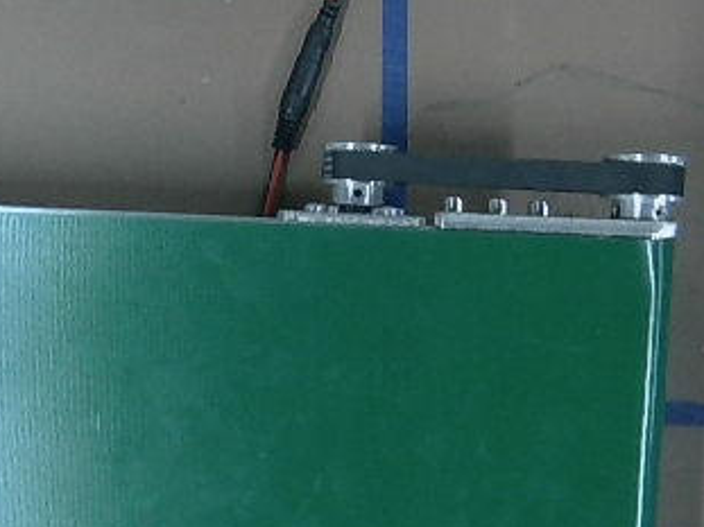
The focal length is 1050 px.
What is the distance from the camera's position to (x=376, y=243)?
0.34 m

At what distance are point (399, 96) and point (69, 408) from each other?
16.9 cm

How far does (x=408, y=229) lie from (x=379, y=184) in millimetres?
33

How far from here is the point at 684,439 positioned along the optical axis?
1.342 feet

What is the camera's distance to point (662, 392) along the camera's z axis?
34.3cm

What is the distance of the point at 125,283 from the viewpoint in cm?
34.1

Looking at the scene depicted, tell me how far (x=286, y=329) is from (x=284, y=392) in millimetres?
21

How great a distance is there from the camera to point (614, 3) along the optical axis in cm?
40.0

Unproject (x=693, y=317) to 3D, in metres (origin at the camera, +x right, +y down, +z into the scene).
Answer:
(0.133, 0.021, 0.406)

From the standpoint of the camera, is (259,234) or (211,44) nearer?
(259,234)

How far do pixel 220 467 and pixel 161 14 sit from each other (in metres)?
0.17

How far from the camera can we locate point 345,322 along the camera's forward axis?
34.0 cm

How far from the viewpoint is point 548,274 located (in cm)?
33.7

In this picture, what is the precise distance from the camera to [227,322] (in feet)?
1.12

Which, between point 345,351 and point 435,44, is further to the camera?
point 435,44

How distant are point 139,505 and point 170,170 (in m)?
0.13

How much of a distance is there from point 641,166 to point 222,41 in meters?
0.17

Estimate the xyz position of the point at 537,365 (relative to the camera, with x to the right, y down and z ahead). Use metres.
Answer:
(0.060, 0.033, 0.340)

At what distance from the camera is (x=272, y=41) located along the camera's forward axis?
1.321 feet

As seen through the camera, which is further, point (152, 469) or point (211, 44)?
point (211, 44)

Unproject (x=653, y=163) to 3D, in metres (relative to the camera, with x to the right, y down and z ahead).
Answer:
(0.095, -0.032, 0.332)
